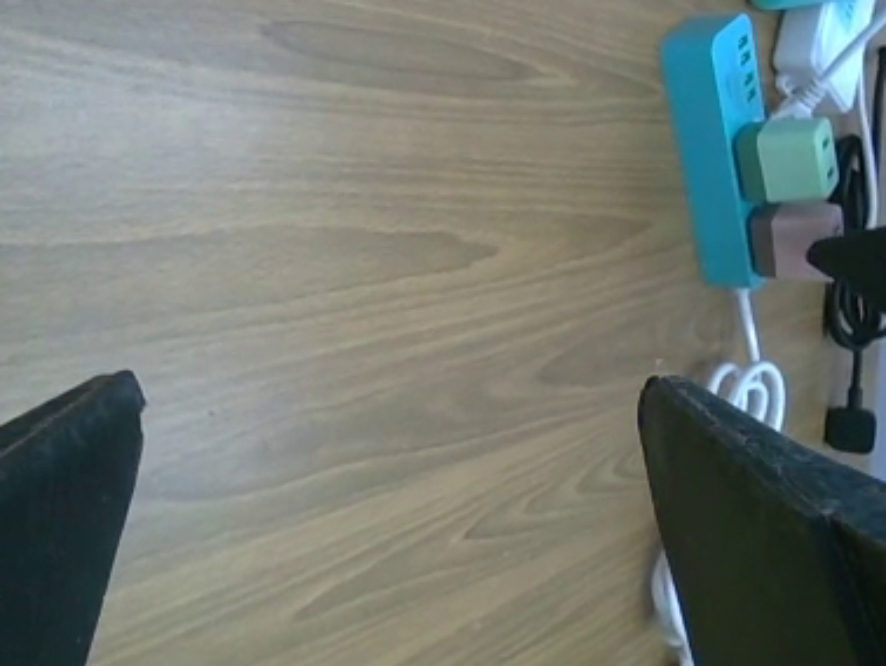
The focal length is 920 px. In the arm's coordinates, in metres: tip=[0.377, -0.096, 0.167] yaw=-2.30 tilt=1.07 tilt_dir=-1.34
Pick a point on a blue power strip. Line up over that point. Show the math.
Blue power strip: pixel (709, 55)
Where the gripper would land: (8, 316)
Gap right in the image ≈ 0.356 m
Gap up in the image ≈ 0.107 m
Image right, in the arm's axes = (cos(yaw), sin(yaw)) = (cos(-2.30), sin(-2.30)) = (-0.666, -0.746)
Image up, in the arm's axes = (-sin(yaw), cos(yaw)) = (0.746, -0.666)
Move = gap right × image right + gap up × image up = 0.356 × (-0.666, -0.746) + 0.107 × (0.746, -0.666) = (-0.157, -0.337) m
Target = tip + move = (0.377, -0.096) + (-0.157, -0.337) = (0.220, -0.433) m
Length of the move = √((-0.157)² + (-0.337)²) = 0.372 m
Lined up to begin with (within 0.02 m)? 0.372 ≥ 0.02, so no
